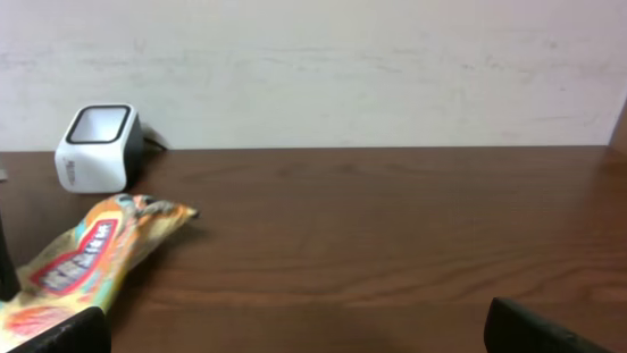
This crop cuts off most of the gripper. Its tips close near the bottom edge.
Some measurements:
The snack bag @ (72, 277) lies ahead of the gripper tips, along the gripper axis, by 7 inches.
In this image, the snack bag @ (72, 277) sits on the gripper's left.
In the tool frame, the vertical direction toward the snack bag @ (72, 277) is down.
